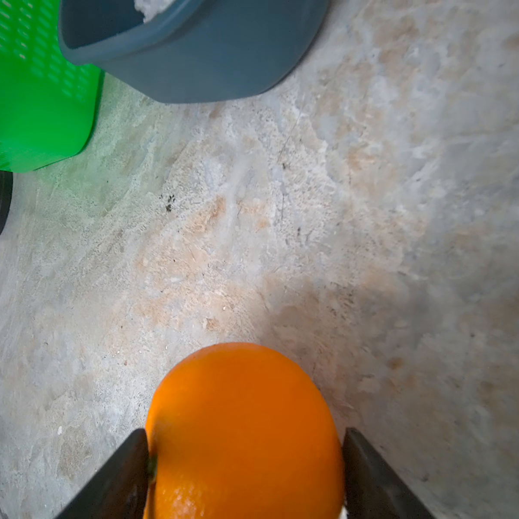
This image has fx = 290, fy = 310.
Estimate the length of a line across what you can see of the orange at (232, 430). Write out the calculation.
Real size ~ 5.7 cm
Edge pixels: (146, 430), (336, 430)
Size in the image = 336 - 146 = 190 px
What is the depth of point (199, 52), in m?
0.124
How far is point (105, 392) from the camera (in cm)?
22.6
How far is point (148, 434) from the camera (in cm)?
9.1
